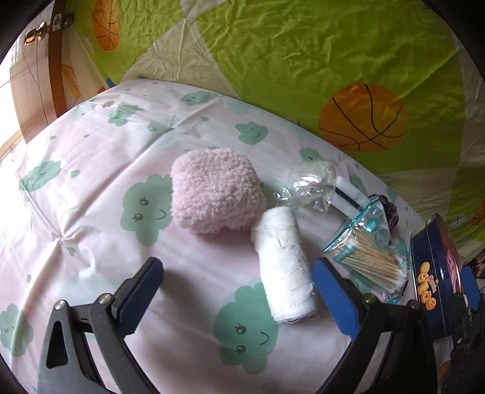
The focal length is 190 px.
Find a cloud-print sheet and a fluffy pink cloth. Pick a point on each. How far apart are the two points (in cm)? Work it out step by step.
Cloud-print sheet: at (90, 188), depth ~ 12.7 cm
Fluffy pink cloth: at (215, 190), depth ~ 12.2 cm
Difference in the image plane ~ 11.7 cm
Depth difference = 12.7 - 12.2 = 0.5 cm
Total distance = sqrt(difference in the image plane**2 + depth difference**2) = sqrt(11.7**2 + 0.5**2) = 11.7 cm
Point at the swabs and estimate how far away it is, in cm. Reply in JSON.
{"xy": [369, 260], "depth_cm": 13.6}
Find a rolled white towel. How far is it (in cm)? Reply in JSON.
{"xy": [283, 267], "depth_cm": 11.6}
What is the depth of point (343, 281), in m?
0.08
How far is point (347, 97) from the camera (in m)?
0.20
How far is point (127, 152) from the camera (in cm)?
16.2
